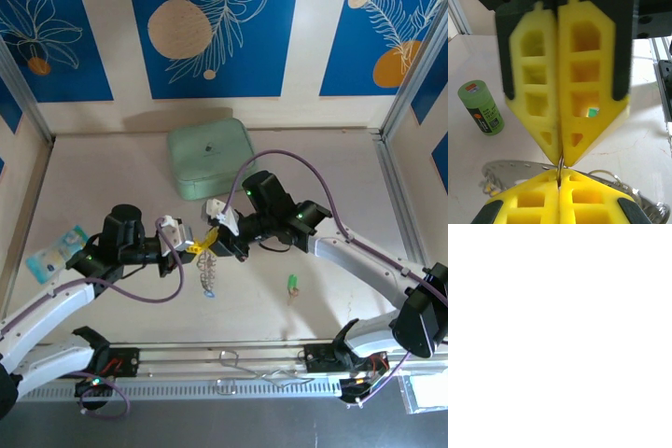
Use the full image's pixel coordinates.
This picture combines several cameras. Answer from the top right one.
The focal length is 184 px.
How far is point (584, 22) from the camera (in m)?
0.062
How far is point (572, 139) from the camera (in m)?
0.075
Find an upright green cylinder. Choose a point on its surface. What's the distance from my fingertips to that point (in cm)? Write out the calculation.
Where the fingertips would meet: pixel (560, 180), depth ~ 9.4 cm
Upright green cylinder: pixel (480, 107), depth ~ 31.9 cm
Ahead = object depth - fingertip depth = 31.9 - 9.4 = 22.5 cm
Right of the fingertips ~ -13.5 cm
Down from the fingertips ~ -4.2 cm
Straight-line distance = sqrt(ahead**2 + right**2 + down**2) = sqrt(22.5**2 + (-13.5)**2 + (-4.2)**2) = 26.6 cm
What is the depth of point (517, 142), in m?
0.361
